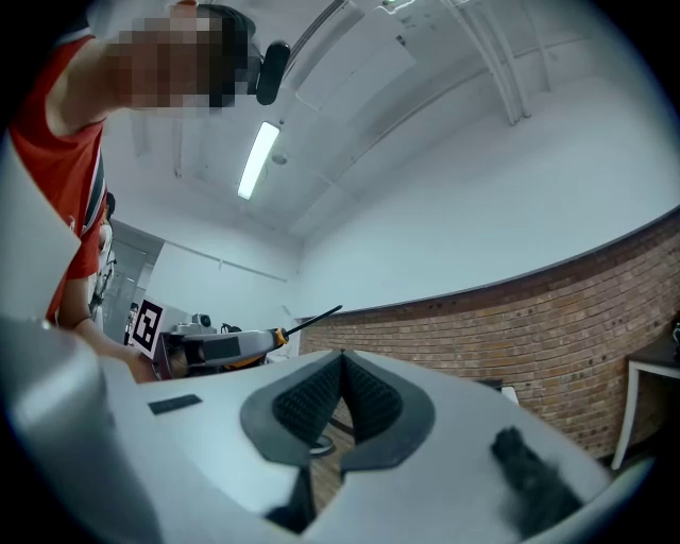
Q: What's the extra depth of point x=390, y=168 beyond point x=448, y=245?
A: 0.77m
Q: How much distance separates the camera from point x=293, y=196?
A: 2.52m
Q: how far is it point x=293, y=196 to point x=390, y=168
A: 1.60m
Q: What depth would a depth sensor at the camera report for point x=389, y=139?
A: 1.57m
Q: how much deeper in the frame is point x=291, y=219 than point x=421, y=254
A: 1.72m
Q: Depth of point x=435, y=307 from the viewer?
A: 1.24m
